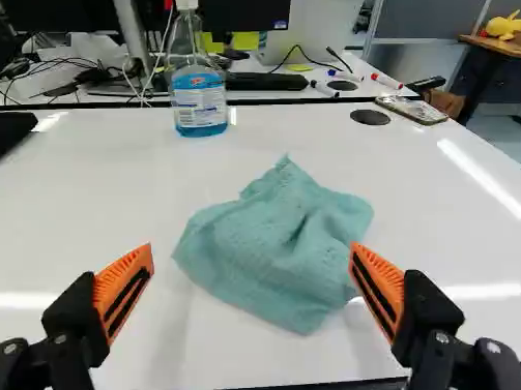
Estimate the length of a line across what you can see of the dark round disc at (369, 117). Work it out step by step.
Real size: about 9.2 cm
Edge pixels: (350, 115), (391, 120)
Size in the image = sqrt((391 - 350)^2 + (120 - 115)^2) = 41 px
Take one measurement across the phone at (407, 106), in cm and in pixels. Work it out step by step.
Real size: about 16.0 cm
Edge pixels: (384, 96), (443, 121)
Size in the image = sqrt((443 - 384)^2 + (121 - 96)^2) = 64 px
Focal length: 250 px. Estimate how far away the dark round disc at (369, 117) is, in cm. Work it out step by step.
Distance = focal length * real size / size in the image = 250 * 9.2 / 41 = 56.1 cm
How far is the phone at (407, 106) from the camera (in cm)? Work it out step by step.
Distance = focal length * real size / size in the image = 250 * 16.0 / 64 = 62.5 cm
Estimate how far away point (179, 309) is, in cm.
23.2
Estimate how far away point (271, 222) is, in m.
0.257
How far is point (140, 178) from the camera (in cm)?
39.7
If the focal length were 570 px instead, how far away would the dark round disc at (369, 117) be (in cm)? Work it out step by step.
Distance = focal length * real size / size in the image = 570 * 9.2 / 41 = 127.9 cm
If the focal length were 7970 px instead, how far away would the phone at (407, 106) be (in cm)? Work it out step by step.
Distance = focal length * real size / size in the image = 7970 * 16.0 / 64 = 1992.5 cm
